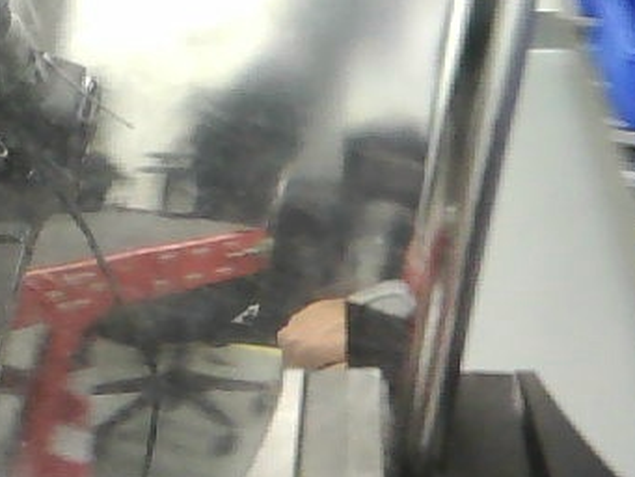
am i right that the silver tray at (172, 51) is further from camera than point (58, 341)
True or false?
false
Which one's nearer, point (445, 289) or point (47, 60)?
point (445, 289)
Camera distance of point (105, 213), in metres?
0.172 m
